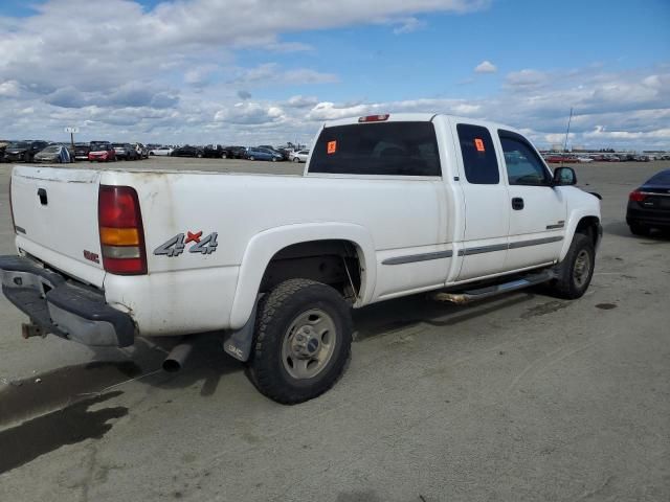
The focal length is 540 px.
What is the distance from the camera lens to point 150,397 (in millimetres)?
3660

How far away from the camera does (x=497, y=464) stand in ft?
9.56

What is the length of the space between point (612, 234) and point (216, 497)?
11.7 meters

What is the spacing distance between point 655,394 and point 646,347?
1.07 metres

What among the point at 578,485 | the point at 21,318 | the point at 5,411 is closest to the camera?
the point at 578,485

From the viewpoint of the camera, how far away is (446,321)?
5.34 metres

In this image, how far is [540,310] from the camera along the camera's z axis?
590 cm

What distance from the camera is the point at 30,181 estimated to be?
12.0 ft

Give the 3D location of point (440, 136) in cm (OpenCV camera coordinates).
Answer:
(88, -95, 445)

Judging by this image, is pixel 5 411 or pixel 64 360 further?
pixel 64 360

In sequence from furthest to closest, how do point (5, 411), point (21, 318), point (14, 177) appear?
point (21, 318) → point (14, 177) → point (5, 411)

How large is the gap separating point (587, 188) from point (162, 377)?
25.0 metres

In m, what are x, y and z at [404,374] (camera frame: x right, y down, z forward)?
(0.53, 0.94, 4.07)

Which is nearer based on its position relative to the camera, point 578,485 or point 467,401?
point 578,485

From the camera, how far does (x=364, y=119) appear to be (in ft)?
16.5

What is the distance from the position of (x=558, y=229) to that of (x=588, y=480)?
3.43 m

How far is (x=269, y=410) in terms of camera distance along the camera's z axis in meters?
3.50

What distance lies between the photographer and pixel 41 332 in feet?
11.4

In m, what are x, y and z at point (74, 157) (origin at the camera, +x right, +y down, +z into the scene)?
(-18.74, -6.75, 38.56)

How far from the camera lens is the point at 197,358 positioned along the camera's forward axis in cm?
434

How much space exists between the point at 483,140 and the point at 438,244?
1.23 m

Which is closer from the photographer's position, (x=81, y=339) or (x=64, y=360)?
(x=81, y=339)

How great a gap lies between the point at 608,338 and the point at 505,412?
2.09 metres
